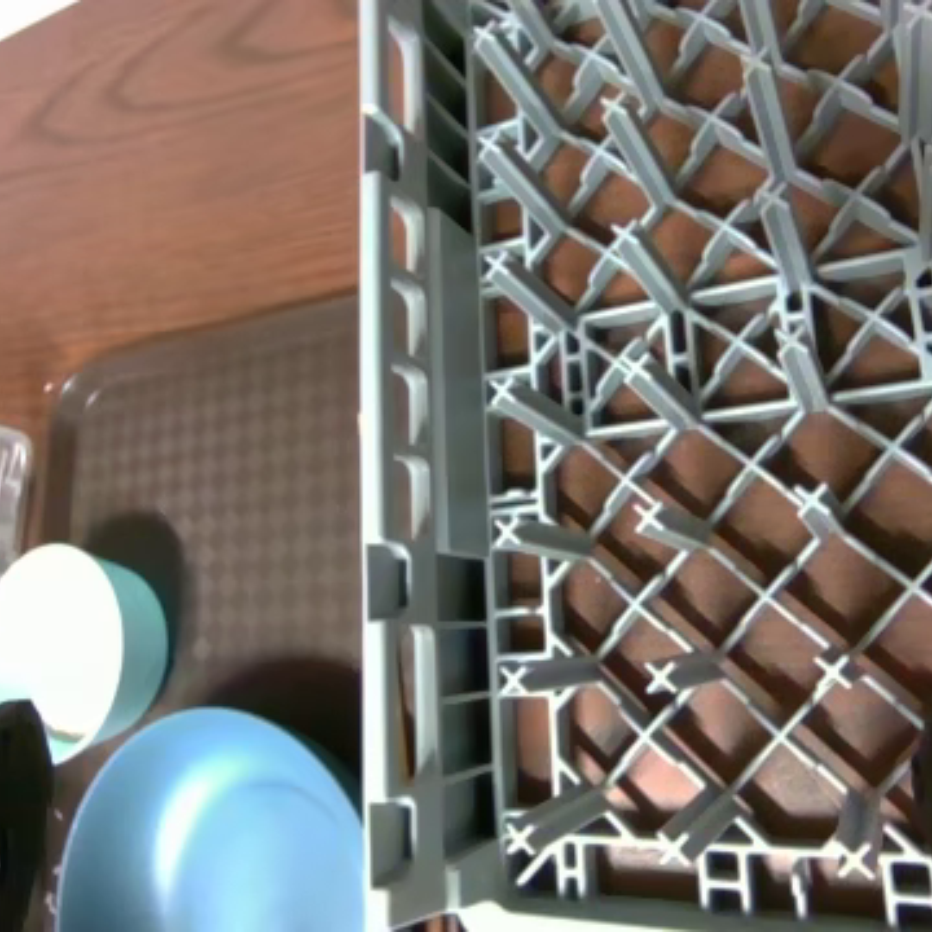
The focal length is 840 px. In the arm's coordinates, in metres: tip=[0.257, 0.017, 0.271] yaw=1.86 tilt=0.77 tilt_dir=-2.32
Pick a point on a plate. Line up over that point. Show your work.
Plate: pixel (218, 842)
Going straight down, the gripper lands at: (791, 680)
Gap right in the image ≈ -0.295 m
Gap up in the image ≈ -0.091 m
Image right, in the arm's axes = (cos(yaw), sin(yaw)) = (cos(1.86), sin(1.86)) = (-0.285, 0.958)
Image up, in the arm's axes = (-sin(yaw), cos(yaw)) = (-0.958, -0.285)
Move = gap right · image right + gap up · image up = -0.295 · (-0.285, 0.958) + (-0.091) · (-0.958, -0.285) = (0.171, -0.257) m
Goal = tip + move = (0.257, 0.017) + (0.171, -0.257) = (0.428, -0.240) m
Distance to move = √(0.171² + (-0.257)²) = 0.309 m
Already lined up (within 0.02 m)? 0.309 ≥ 0.02, so no
